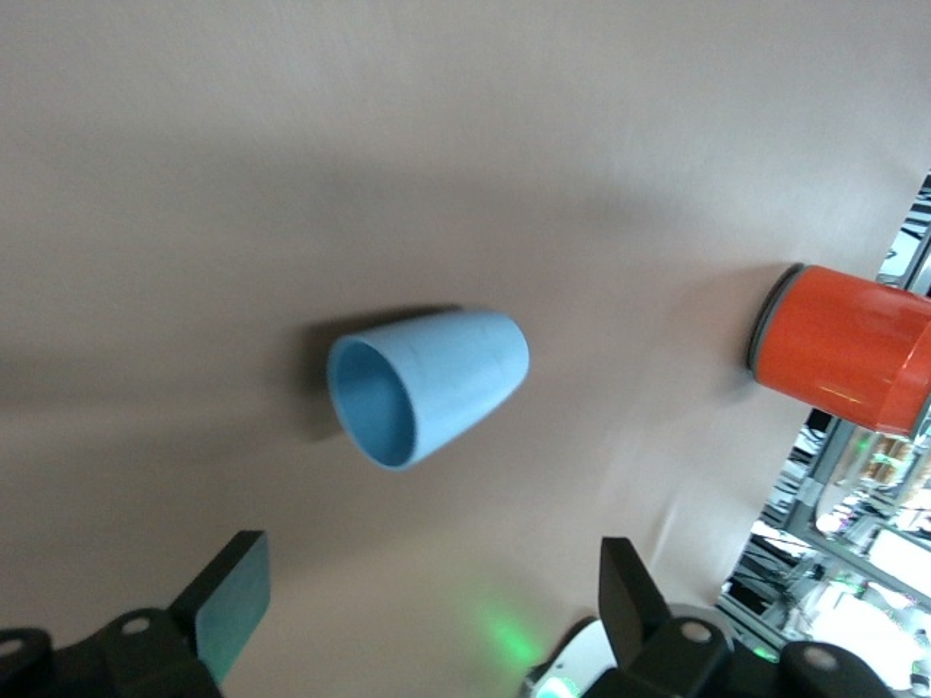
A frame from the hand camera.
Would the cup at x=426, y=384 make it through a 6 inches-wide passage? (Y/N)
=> Y
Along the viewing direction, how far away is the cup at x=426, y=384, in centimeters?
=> 27.8 centimeters
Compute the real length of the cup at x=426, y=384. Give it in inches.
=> 4.6 inches
